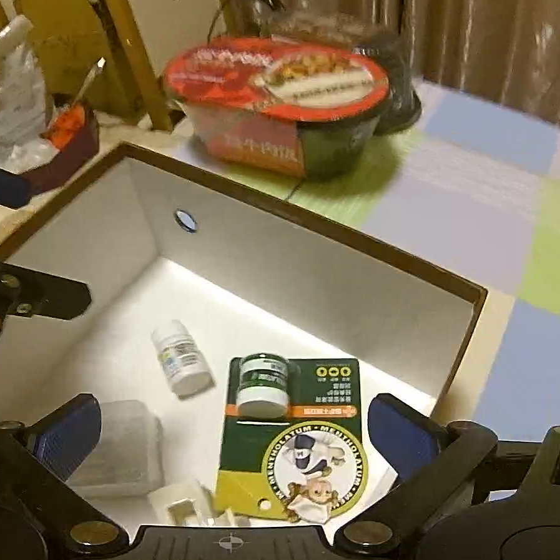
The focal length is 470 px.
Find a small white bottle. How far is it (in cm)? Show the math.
Pixel: (185, 366)
Edges: (163, 323), (196, 393)
Apparent size = sqrt((196 - 163)^2 + (393 - 323)^2) = 77 px
Actual size: about 5.2 cm
Depth = focal length * actual size / apparent size = 470 * 5.2 / 77 = 31.7 cm
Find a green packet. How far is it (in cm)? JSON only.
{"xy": [299, 467], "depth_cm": 26.7}
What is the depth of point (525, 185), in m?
0.384
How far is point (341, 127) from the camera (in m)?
0.335
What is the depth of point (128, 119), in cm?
106.9
